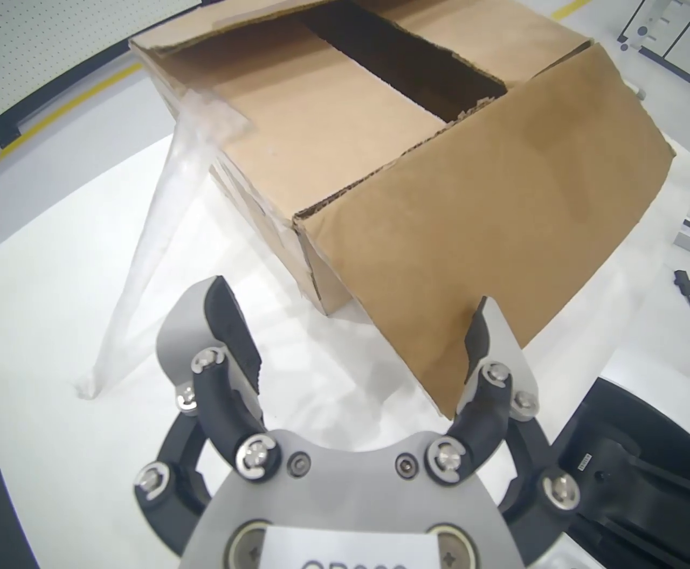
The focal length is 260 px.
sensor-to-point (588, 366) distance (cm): 24.4
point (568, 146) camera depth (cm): 16.4
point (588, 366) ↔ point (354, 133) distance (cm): 30.7
